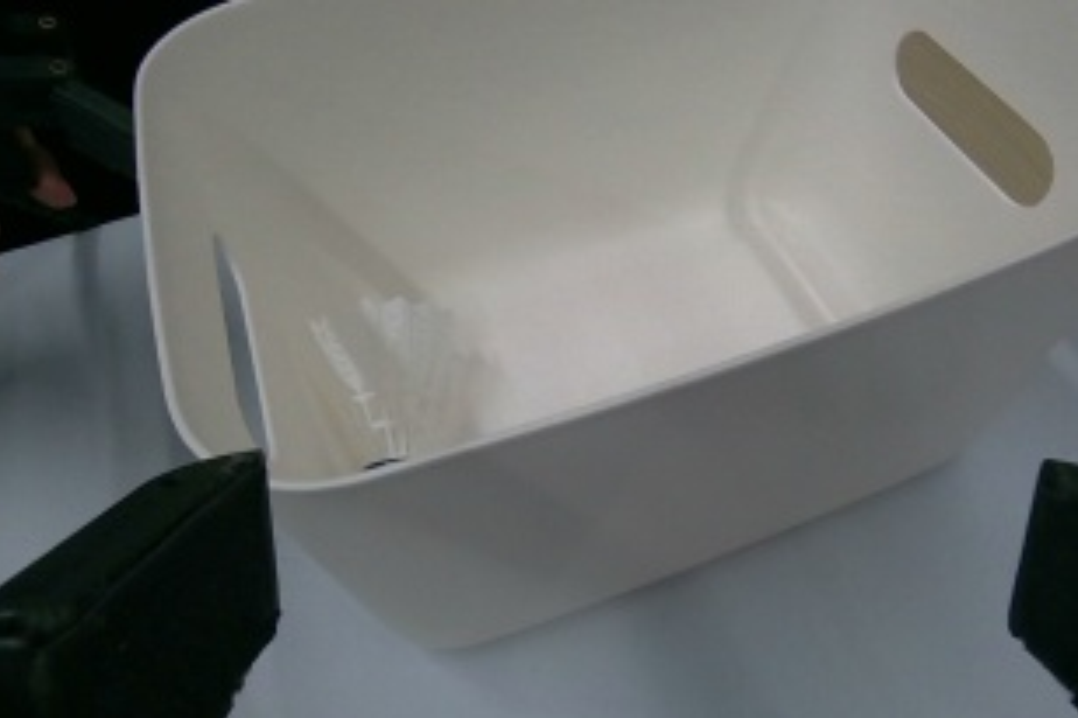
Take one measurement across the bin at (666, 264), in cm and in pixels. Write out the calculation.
Actual size ≈ 23.5 cm
Edge pixels: (155, 323), (1069, 323)
Size in the image = 1069 − 155 = 914 px
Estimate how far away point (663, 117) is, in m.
0.328
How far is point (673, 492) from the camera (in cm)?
19.9
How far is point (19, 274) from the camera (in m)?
0.380
